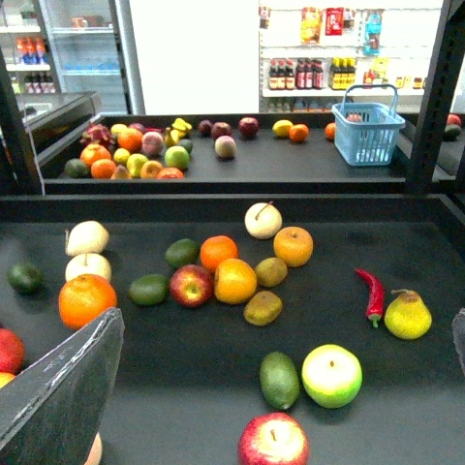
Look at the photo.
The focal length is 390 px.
<question>Could a parallel gripper set to 6 centimeters close around the green apple at (329, 370)? True or false?</question>
<answer>false</answer>
